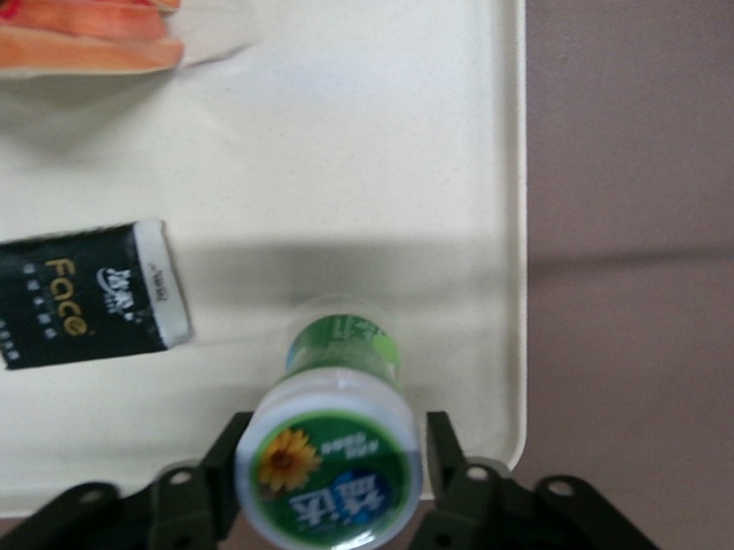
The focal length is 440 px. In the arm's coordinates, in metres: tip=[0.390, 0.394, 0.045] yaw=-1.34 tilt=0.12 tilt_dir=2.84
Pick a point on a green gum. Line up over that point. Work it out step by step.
Green gum: pixel (330, 470)
Spot straight below the gripper: (344, 427)
Error right in the picture ~ 0.001 m
Error up in the picture ~ 0.007 m (as if seen from straight overhead; perspective puts the point's pixel below the landing spot)
Picture right, in the arm's axes = (cos(yaw), sin(yaw)) = (cos(-1.34), sin(-1.34)) = (0.229, -0.973)
Picture up, in the arm's axes = (-sin(yaw), cos(yaw)) = (0.973, 0.229)
Move = error right * picture right + error up * picture up = 0.001 * (0.229, -0.973) + 0.007 * (0.973, 0.229) = (0.007, 0.001) m
New position = tip + move = (0.390, 0.394) + (0.007, 0.001) = (0.397, 0.395) m
Length of the move = sqrt(0.007**2 + 0.001**2) = 0.007 m
Lined up to begin with (within 0.02 m)? 0.007 < 0.02, so yes
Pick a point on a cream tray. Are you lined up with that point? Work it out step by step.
Cream tray: pixel (379, 172)
Spot straight below the gripper: (344, 427)
Error right in the picture ~ 0.011 m
Error up in the picture ~ 0.087 m
Picture right, in the arm's axes = (cos(yaw), sin(yaw)) = (cos(-1.34), sin(-1.34)) = (0.229, -0.973)
Picture up, in the arm's axes = (-sin(yaw), cos(yaw)) = (0.973, 0.229)
Move = error right * picture right + error up * picture up = 0.011 * (0.229, -0.973) + 0.087 * (0.973, 0.229) = (0.087, 0.009) m
New position = tip + move = (0.390, 0.394) + (0.087, 0.009) = (0.477, 0.403) m
Length of the move = sqrt(0.087**2 + 0.009**2) = 0.087 m
Lined up (within 0.02 m)? 0.087 >= 0.02, so no
